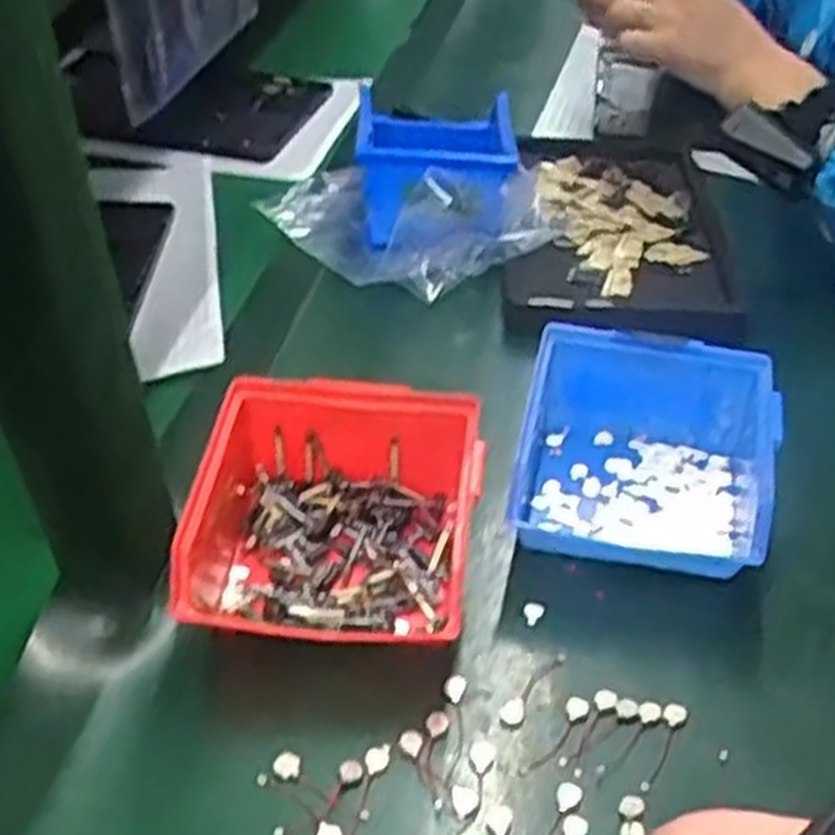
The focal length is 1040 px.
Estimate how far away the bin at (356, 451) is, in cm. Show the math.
Opposite edges: (186, 499), (481, 497)
Actual size ≈ 13.8 cm
Size in the image = √((481 − 186)² + (499 − 497)²) = 295 px
Depth = focal length × actual size ÷ size in the image = 1040 × 13.8 ÷ 295 = 48.7 cm
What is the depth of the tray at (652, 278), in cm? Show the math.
Opposite edges: (500, 291), (738, 293)
Actual size ≈ 17.3 cm
Size in the image = √((738 − 500)² + (293 − 291)²) = 238 px
Depth = focal length × actual size ÷ size in the image = 1040 × 17.3 ÷ 238 = 75.6 cm
